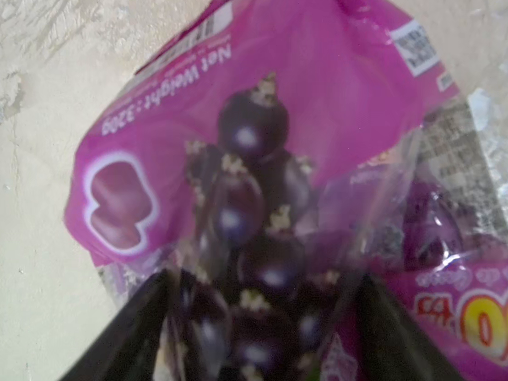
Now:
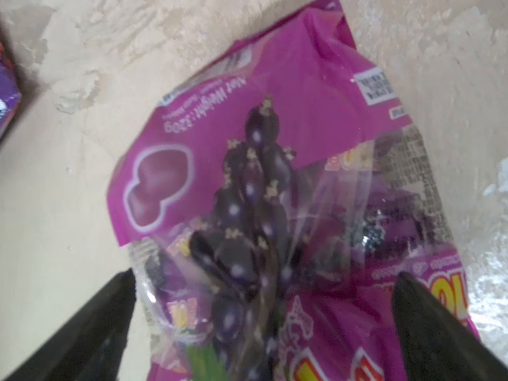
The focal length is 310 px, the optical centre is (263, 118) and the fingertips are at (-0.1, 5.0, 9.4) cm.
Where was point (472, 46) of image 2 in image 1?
out of view
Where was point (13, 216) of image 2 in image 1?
out of view
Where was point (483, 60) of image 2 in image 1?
out of view
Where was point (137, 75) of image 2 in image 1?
[60, 70]
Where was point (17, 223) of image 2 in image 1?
out of view
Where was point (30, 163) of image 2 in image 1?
out of view
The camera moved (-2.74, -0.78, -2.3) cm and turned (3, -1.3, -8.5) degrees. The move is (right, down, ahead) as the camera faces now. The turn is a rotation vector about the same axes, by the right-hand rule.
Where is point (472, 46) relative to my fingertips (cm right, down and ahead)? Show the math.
Same point in image 1: out of view, so can't triangulate
Depth ≈ 15.3 cm
Right of the camera ≈ 10.4 cm
Down from the camera ≈ -3.4 cm
From the fingertips = (right, down, depth) − fingertips = (10.4, -3.4, 15.3) − (-0.1, 5.0, 9.4) = (10.5, -8.4, 5.9) cm
Would closing now pinch that exact spot? no
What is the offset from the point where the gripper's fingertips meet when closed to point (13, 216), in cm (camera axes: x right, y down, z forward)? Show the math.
Same point in image 1: out of view, so can't triangulate
Depth ≈ 24.9 cm
Right of the camera ≈ -20.1 cm
Down from the camera ≈ 7.4 cm
From the fingertips = (right, down, depth) − fingertips = (-20.1, 7.4, 24.9) − (-0.1, 5.0, 9.4) = (-20.0, 2.4, 15.5) cm
Would closing now pinch that exact spot? no
